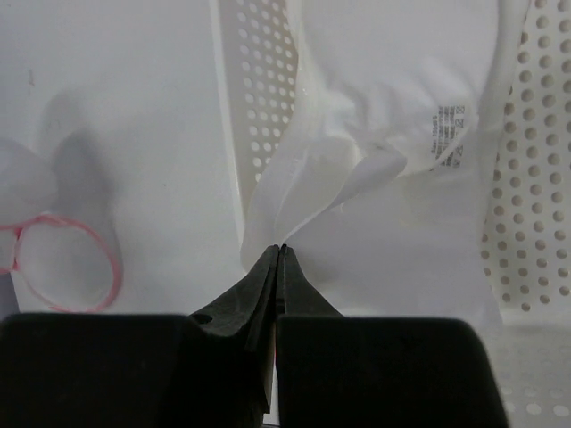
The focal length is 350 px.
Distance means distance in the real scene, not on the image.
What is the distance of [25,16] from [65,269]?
1.304 ft

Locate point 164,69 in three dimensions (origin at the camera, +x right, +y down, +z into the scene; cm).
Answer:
(-14.4, -16.0, 39.3)

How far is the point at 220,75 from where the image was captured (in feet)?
0.791

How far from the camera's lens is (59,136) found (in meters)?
0.525

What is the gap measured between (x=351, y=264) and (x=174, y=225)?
245 mm

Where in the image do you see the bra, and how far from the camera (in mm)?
(384, 116), 241 mm

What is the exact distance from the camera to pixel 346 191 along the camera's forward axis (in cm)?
23.6

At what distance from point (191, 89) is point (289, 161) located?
18.8cm

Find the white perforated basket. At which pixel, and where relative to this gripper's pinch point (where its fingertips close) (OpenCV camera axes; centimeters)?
[259, 107], offset (-1.9, -9.6, 11.0)

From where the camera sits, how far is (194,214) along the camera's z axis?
391 millimetres

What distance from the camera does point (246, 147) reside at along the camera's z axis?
24.9cm

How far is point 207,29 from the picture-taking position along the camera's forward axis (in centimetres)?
35.4

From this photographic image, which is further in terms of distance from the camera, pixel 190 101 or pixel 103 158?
pixel 103 158

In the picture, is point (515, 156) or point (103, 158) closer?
point (515, 156)

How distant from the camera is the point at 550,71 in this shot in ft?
0.695

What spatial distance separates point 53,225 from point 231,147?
47.3 centimetres

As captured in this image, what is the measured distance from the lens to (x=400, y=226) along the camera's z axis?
245 millimetres

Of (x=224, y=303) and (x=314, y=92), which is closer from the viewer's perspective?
(x=224, y=303)

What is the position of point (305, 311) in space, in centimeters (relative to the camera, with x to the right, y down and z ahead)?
(0.3, 2.3, 8.0)
